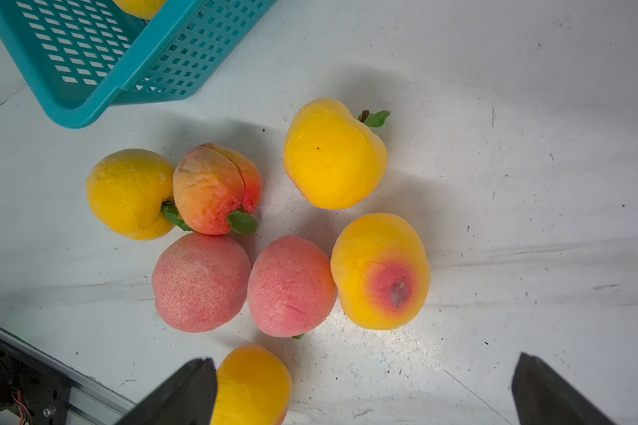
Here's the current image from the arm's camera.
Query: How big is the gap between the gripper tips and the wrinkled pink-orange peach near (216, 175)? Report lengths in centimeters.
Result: The gap is 20.2 cm.
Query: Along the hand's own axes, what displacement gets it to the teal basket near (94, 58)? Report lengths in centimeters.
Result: Move the gripper 23.6 cm to the left, 6.7 cm up and 23.2 cm forward.
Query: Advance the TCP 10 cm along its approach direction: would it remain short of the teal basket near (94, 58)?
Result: Yes.
